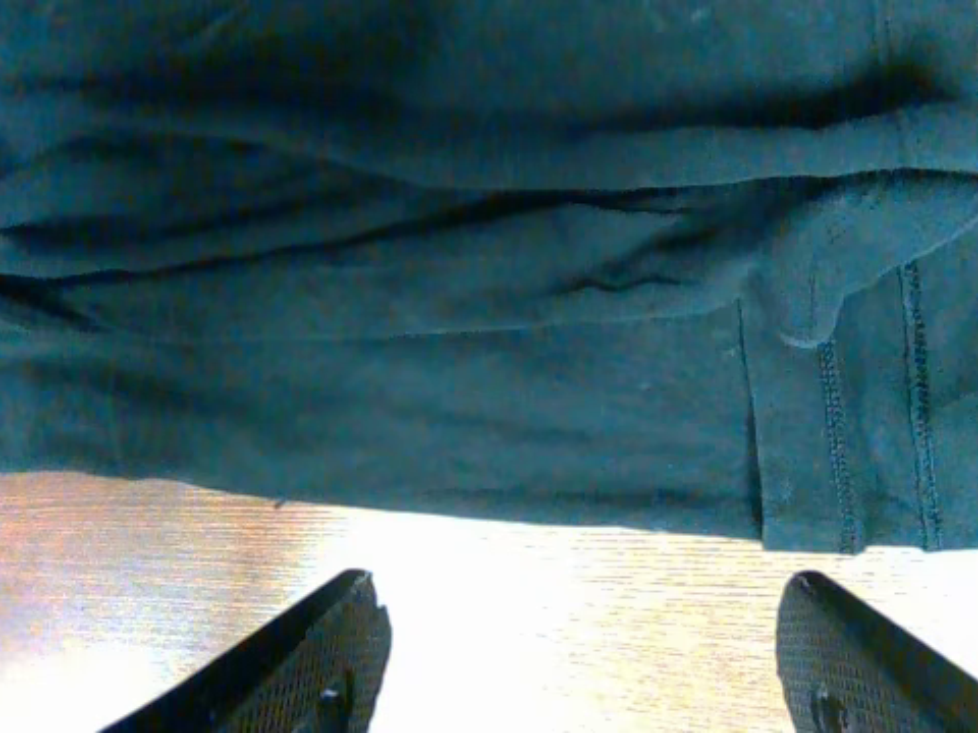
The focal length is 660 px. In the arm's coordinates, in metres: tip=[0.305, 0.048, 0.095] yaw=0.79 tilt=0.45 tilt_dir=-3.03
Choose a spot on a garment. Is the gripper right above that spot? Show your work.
Garment: pixel (555, 261)
Going straight down, the gripper lands at: (709, 434)
Offset right in the picture ≈ -0.046 m
Offset up in the picture ≈ 0.050 m
Picture right, in the arm's axes = (cos(yaw), sin(yaw)) = (cos(0.79), sin(0.79)) = (0.704, 0.710)
Picture up, in the arm's axes = (-sin(yaw), cos(yaw)) = (-0.710, 0.704)
Move = offset right × picture right + offset up × picture up = -0.046 × (0.704, 0.710) + 0.050 × (-0.710, 0.704) = (-0.068, 0.003) m
New position = tip + move = (0.305, 0.048) + (-0.068, 0.003) = (0.237, 0.051) m
Length of the move = √((-0.068)² + 0.003²) = 0.068 m
Lined up (within 0.02 m)? 0.068 ≥ 0.02, so no
